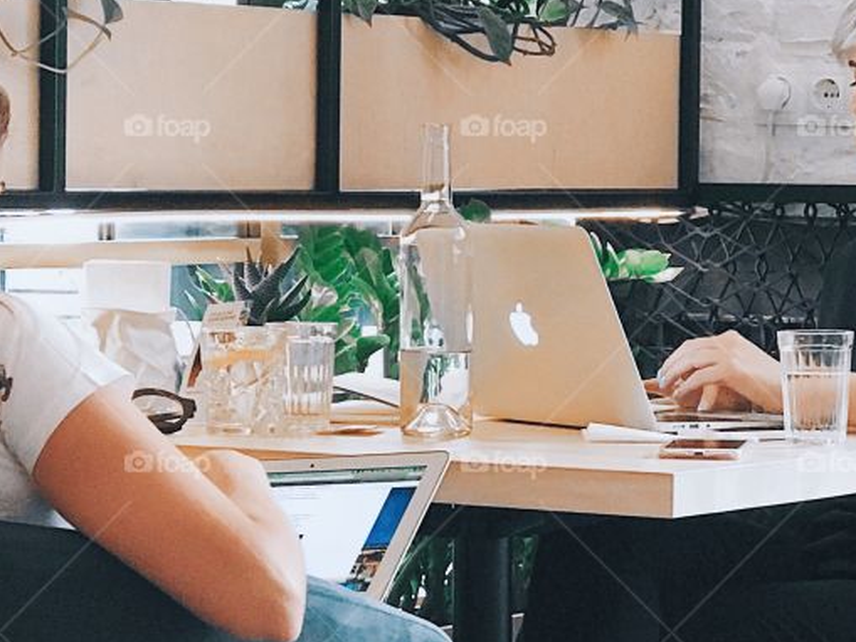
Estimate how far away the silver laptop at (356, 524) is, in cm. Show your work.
Opposite edges: (266, 468), (446, 468)
True size ≈ 17.3 cm
Size in pixels = 446 − 266 = 180 px
Focal length ≈ 2540 px
Distance = focal length × true size / size in pixels = 2540 × 17.3 / 180 = 244.1 cm
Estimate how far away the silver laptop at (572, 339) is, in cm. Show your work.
Opposite edges: (561, 224), (561, 427)
True size ≈ 23.1 cm
Size in pixels = 427 − 224 = 203 px
Distance = focal length × true size / size in pixels = 2540 × 23.1 / 203 = 289.0 cm
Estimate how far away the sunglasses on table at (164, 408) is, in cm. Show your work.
Opposite edges: (133, 402), (196, 402)
True size ≈ 6.4 cm
Size in pixels = 196 − 133 = 63 px
Distance = focal length × true size / size in pixels = 2540 × 6.4 / 63 = 258.0 cm
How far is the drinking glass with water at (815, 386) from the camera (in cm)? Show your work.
Opposite edges: (815, 329), (815, 443)
True size ≈ 12.7 cm
Size in pixels = 443 − 329 = 114 px
Distance = focal length × true size / size in pixels = 2540 × 12.7 / 114 = 283.0 cm
